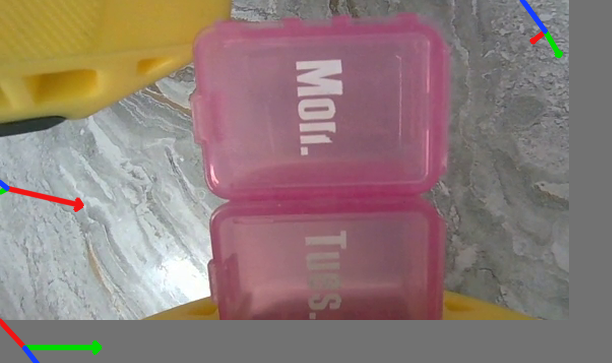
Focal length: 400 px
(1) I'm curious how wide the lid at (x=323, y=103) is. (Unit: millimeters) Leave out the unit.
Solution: 27
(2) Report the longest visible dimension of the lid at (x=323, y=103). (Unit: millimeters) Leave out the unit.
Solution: 40
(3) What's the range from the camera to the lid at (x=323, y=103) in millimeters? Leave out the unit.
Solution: 61
